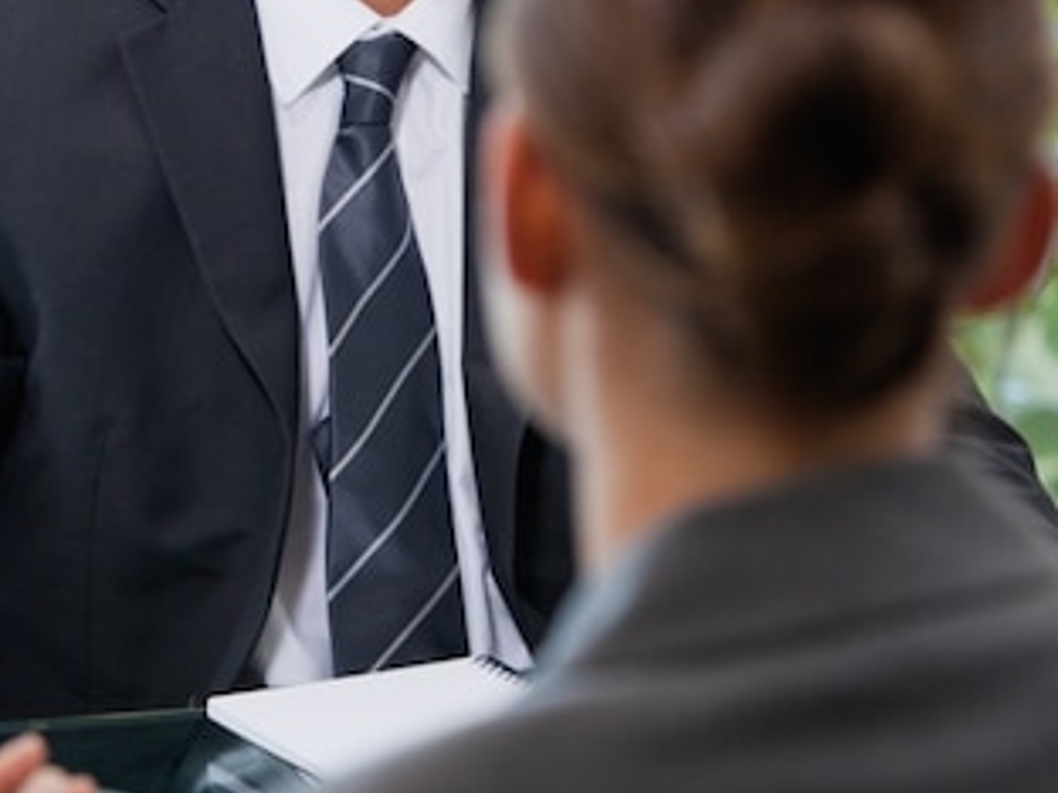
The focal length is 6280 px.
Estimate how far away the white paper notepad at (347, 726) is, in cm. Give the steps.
Opposite edges: (218, 727), (525, 681)
Real span ~ 11.9 cm
Span in pixels = sqrt((525 - 218)**2 + (727 - 681)**2) = 310 px
Depth = focal length * real span / span in pixels = 6280 * 11.9 / 310 = 241.1 cm
